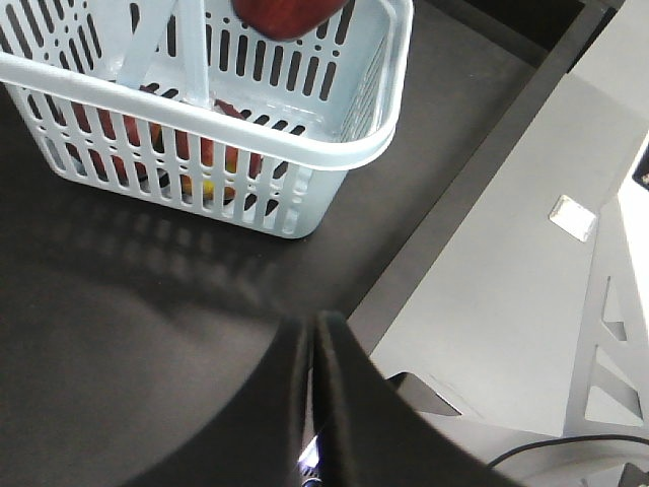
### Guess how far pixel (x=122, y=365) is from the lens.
Roughly 34.2 centimetres.

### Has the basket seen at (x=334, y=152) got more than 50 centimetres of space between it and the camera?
Nope.

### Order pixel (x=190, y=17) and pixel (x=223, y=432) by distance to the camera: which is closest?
Pixel (x=223, y=432).

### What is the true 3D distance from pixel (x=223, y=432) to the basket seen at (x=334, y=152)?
Roughly 22.5 centimetres.

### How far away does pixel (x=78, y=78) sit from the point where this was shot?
Roughly 27.1 centimetres.

